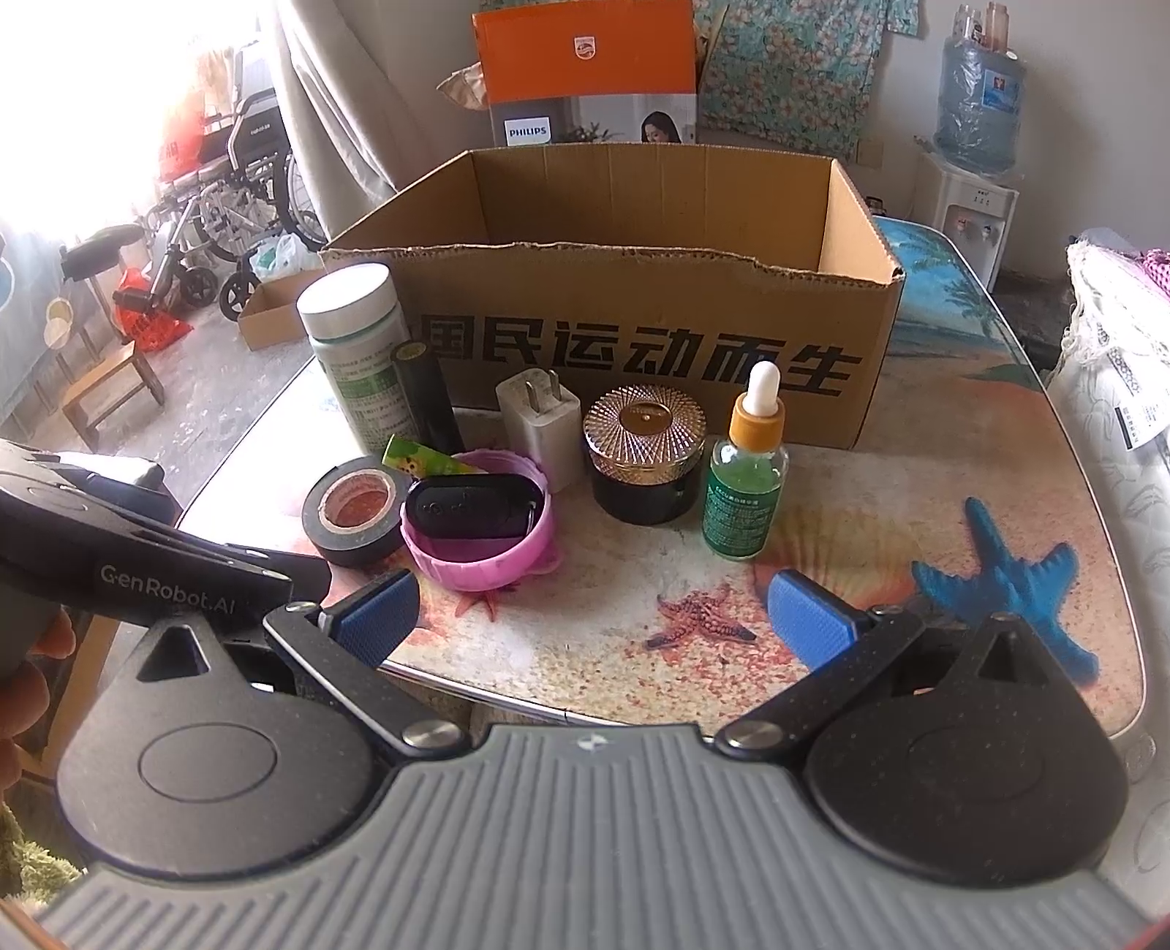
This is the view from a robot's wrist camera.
Right or left: which direction should I push the tape roll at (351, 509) to widen its gap from the photo's centre line?
=> Left
If the picture were gradually cropped from its left side, which of the white charger or the tape roll would survive longer?
=> The white charger
